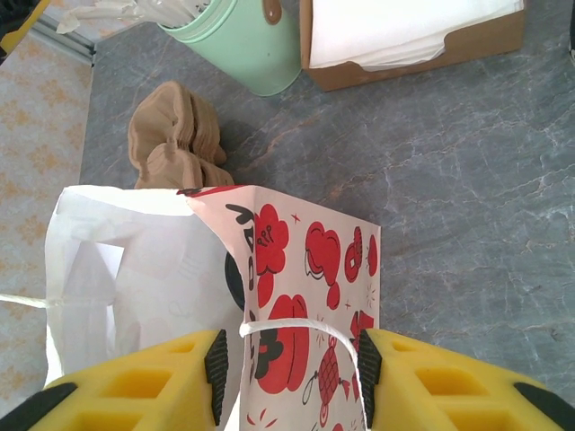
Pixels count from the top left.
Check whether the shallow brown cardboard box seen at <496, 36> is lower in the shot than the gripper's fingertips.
no
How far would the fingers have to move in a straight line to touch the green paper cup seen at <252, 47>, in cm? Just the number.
36.6
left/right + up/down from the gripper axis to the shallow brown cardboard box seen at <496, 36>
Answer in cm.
18.3 right; 7.8 up
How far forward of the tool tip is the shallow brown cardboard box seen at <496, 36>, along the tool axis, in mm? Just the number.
280
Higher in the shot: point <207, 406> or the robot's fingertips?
the robot's fingertips
